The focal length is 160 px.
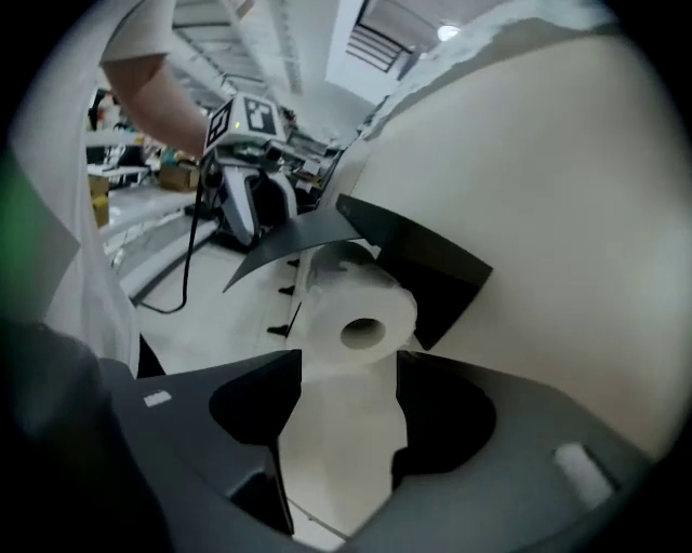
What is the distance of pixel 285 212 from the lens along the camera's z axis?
202 millimetres

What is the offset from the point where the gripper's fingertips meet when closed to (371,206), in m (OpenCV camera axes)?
(0.021, -0.089, -0.020)

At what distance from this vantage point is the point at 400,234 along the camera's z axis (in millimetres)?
64

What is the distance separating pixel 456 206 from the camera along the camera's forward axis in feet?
0.484

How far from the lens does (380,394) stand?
15.8cm

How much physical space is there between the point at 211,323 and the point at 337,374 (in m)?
1.130

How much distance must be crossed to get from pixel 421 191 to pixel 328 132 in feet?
10.814

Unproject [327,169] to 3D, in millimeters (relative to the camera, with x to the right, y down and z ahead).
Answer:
(-373, -1957, 2809)

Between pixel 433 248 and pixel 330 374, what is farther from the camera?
pixel 330 374

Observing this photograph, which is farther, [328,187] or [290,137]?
[290,137]

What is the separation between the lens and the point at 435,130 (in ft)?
0.690

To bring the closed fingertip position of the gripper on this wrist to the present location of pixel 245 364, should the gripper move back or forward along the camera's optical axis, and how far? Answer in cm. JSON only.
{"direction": "back", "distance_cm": 5.0}

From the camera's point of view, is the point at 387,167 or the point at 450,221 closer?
the point at 450,221

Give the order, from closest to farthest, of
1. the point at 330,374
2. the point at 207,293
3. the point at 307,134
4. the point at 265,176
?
1. the point at 265,176
2. the point at 330,374
3. the point at 207,293
4. the point at 307,134

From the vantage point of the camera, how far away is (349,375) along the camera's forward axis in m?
0.225

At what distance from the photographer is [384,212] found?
0.236ft

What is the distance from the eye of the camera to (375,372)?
181mm

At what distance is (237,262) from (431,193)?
1.725 metres

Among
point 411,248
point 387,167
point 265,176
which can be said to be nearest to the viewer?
point 411,248

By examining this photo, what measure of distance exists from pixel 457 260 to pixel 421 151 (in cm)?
27.3

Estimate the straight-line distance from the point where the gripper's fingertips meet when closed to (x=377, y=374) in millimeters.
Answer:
110

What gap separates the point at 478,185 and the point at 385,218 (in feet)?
0.468

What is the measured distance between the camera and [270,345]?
3.292 ft

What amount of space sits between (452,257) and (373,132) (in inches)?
37.89

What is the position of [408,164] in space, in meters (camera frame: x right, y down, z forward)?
(0.118, -0.204, 0.268)

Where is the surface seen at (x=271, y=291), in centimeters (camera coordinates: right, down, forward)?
(-67.4, 18.2, 138.8)

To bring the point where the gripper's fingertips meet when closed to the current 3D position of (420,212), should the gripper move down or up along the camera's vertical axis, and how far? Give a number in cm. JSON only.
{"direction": "up", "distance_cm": 13.3}
